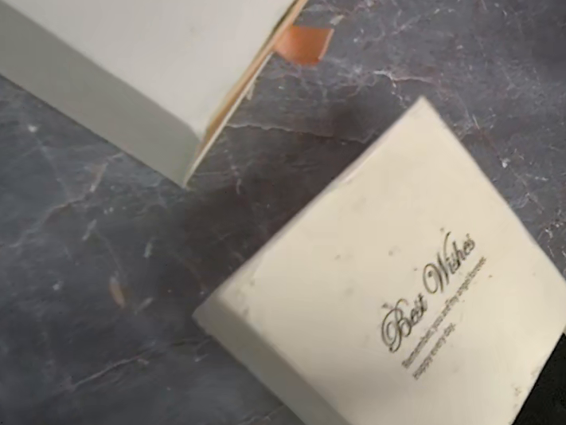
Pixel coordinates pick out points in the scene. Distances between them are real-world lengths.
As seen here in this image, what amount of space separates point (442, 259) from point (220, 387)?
6.7 centimetres

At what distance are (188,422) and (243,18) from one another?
0.311 ft

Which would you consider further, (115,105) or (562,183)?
(562,183)

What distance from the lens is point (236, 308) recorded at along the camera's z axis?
11.7 centimetres

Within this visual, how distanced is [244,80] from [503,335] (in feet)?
0.293

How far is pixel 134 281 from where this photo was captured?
6.11 inches

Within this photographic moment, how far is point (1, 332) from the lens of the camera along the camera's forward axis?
14.6 cm

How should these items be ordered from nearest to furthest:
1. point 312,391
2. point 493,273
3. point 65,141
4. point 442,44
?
point 312,391, point 493,273, point 65,141, point 442,44

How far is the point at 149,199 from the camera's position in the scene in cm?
16.2

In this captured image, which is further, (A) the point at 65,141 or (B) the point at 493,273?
(A) the point at 65,141

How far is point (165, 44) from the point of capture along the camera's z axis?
0.136 meters

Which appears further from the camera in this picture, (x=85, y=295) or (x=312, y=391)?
(x=85, y=295)

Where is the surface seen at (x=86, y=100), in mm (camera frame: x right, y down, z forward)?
(-41, -23, 148)

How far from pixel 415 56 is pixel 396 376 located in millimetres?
122

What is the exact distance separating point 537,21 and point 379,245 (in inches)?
6.33

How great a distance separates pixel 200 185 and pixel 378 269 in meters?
0.061

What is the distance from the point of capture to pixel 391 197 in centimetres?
13.4

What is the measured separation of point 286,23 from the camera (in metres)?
0.148

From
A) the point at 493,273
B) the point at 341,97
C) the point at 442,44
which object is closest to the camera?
the point at 493,273

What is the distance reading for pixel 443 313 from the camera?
0.132 metres

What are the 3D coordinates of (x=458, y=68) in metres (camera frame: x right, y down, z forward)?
(0.068, -0.054, 0.207)

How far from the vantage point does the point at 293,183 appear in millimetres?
174

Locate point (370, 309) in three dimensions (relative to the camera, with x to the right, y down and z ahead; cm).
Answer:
(2.0, 2.1, 12.5)
